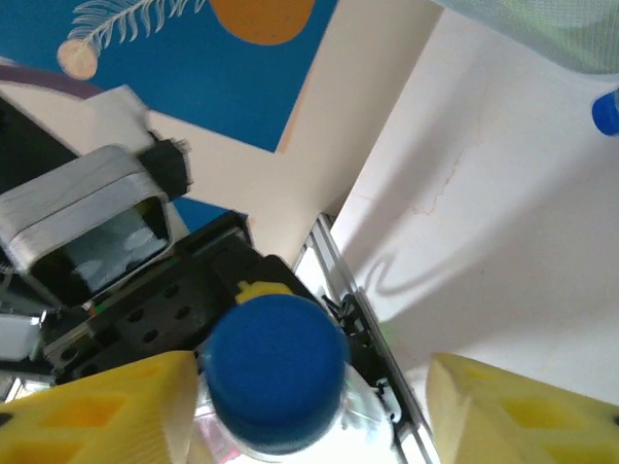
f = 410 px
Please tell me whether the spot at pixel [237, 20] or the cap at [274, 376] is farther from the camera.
spot at pixel [237, 20]
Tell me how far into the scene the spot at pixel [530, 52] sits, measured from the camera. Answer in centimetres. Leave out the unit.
39.4
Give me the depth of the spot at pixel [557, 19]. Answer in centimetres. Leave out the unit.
25.3
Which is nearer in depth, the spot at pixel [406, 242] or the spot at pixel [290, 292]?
spot at pixel [290, 292]
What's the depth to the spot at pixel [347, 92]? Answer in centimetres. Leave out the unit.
64.4
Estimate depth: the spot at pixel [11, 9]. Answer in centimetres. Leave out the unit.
50.2
